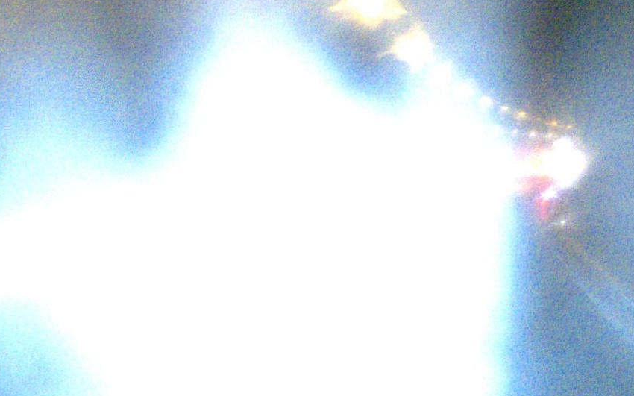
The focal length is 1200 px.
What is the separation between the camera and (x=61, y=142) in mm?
21989

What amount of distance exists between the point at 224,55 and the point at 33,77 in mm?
12034

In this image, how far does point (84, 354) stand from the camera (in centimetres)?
969

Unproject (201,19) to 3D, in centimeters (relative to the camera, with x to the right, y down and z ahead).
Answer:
(-267, -397, 2847)

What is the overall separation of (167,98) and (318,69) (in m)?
16.4

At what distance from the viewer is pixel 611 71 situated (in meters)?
27.8

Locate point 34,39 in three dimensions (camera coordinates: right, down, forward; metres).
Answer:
(-4.55, -2.46, 20.27)

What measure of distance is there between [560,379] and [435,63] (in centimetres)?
3450

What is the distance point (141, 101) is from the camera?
26381mm

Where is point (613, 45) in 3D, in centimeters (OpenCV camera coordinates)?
(654, -323, 2600)

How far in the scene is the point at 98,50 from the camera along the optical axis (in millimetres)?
23286

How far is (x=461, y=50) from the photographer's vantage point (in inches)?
1566

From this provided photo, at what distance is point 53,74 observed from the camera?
21311 millimetres

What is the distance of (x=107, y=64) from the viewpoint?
2369 centimetres

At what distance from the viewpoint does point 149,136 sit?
1070 inches
